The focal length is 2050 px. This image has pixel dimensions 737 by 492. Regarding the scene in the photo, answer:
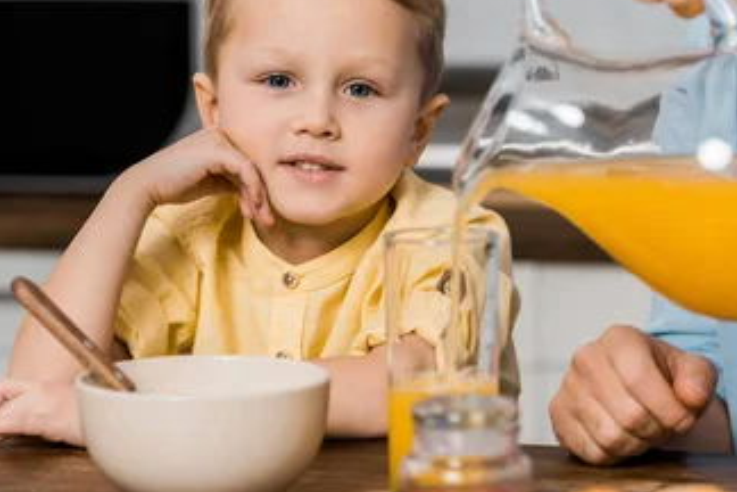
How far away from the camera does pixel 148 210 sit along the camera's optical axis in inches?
63.1

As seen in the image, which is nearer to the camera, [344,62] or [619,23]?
[344,62]

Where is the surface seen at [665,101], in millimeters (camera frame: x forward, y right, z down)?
(1175, 170, -83)

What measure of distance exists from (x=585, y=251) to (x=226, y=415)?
1.55 m

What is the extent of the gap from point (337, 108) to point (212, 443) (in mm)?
480

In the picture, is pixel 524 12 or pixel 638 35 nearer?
pixel 524 12

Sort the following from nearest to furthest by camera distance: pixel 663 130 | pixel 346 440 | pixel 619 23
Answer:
pixel 663 130 → pixel 346 440 → pixel 619 23

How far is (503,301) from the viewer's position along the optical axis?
4.11 ft

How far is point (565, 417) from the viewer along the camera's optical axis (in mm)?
1392

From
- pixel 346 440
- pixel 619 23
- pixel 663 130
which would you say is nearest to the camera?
pixel 663 130

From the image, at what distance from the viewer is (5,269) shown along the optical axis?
2.87 meters

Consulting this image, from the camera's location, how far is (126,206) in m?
1.59

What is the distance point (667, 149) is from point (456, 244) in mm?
136

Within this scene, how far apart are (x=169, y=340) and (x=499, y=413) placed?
66 cm

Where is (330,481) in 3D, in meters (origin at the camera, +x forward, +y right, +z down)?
(1.33, -0.02, 0.15)

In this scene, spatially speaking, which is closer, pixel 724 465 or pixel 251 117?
pixel 724 465

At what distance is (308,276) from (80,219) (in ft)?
4.01

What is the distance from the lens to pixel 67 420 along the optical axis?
4.68ft

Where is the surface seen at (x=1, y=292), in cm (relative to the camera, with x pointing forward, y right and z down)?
(287, -52, 7)

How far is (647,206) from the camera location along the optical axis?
116cm

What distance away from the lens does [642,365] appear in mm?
1401

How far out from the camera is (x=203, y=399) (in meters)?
1.17

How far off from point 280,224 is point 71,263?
0.62 feet
